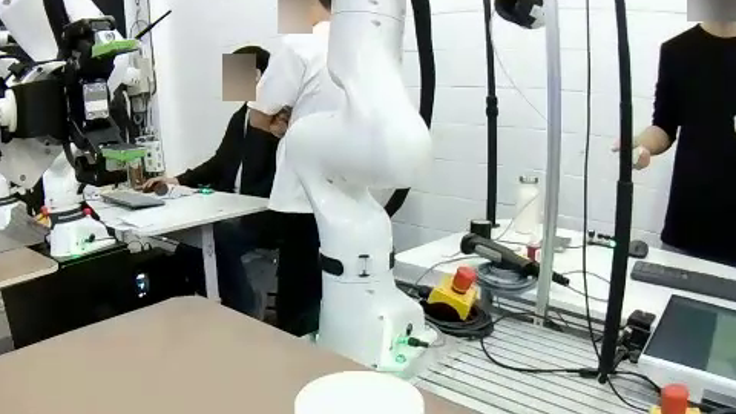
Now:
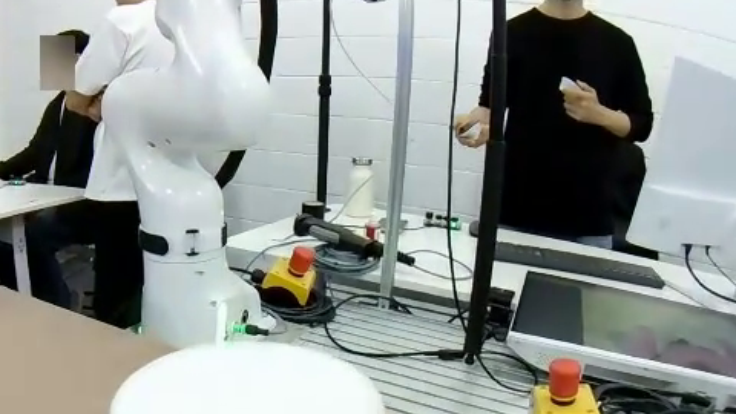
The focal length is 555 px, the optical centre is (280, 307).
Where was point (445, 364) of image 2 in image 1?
[583, 381]
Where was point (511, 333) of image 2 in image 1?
[642, 356]
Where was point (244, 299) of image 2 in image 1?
[409, 315]
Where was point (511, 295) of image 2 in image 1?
[652, 318]
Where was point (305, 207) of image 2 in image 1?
[473, 226]
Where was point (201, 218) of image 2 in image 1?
[372, 244]
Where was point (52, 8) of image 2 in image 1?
[228, 20]
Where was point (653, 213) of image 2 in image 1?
out of view
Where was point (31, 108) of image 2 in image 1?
[214, 115]
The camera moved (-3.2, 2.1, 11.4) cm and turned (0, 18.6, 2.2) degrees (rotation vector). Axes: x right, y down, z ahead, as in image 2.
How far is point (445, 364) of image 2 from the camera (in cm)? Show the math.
Match in image 1: (583, 381)
Lens distortion: too large to triangulate
Estimated depth ≈ 77.1 cm
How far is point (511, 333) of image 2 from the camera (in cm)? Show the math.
Match in image 1: (642, 356)
Lens distortion: too large to triangulate
Estimated depth ≈ 73.1 cm
